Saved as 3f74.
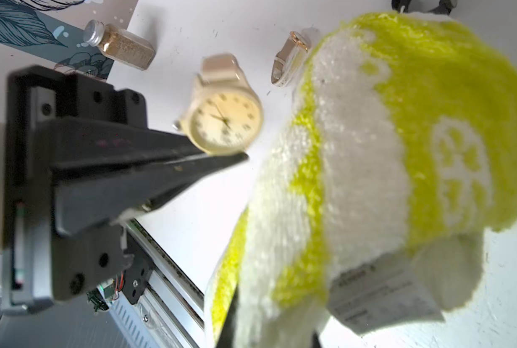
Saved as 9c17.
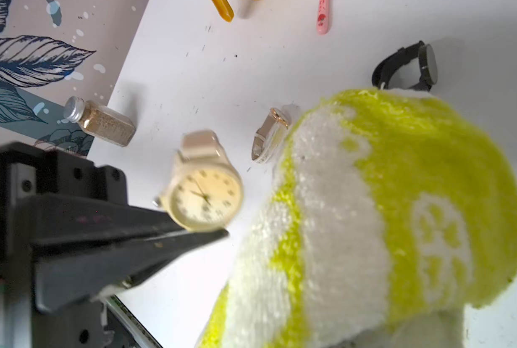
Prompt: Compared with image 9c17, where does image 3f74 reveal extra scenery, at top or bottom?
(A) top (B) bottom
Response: (B)

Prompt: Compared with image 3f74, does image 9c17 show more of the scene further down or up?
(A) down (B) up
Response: (B)

